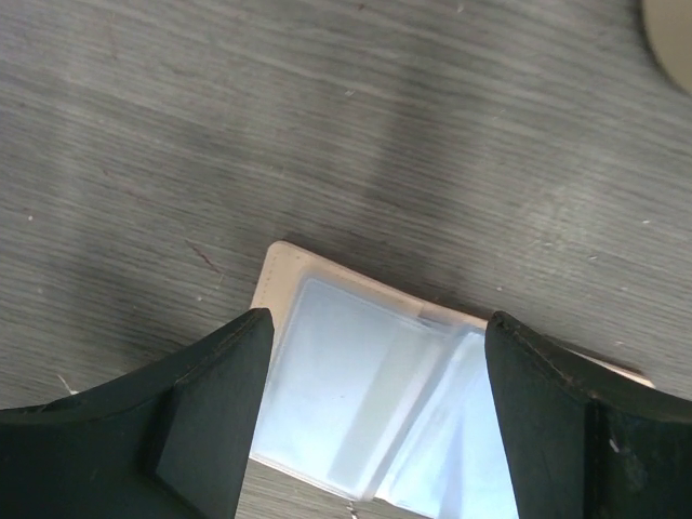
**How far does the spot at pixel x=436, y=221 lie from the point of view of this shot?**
About 17cm.

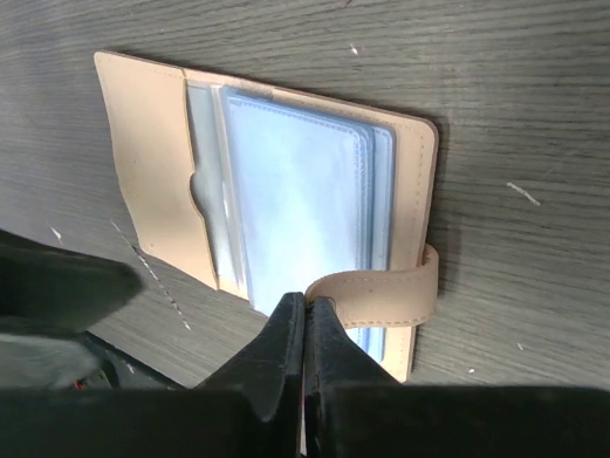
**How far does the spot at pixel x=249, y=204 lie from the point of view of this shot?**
About 20cm.

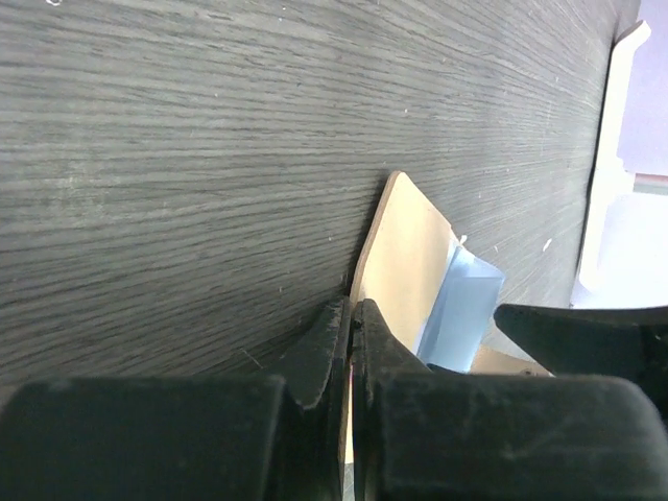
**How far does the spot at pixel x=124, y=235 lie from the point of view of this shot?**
About 9cm.

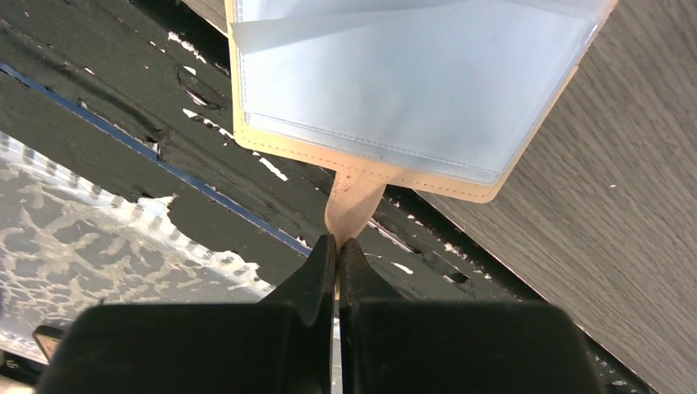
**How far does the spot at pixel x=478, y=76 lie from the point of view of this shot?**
About 10cm.

